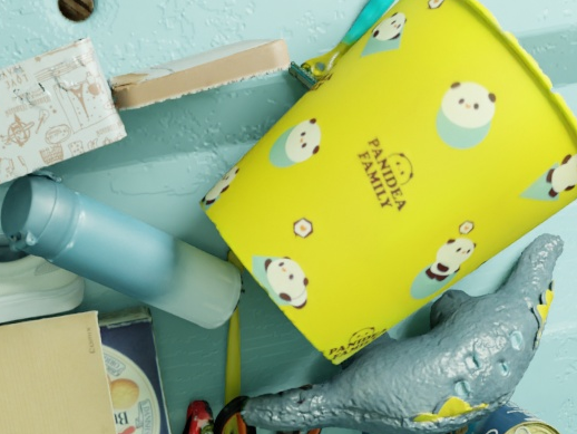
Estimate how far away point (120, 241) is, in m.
0.824
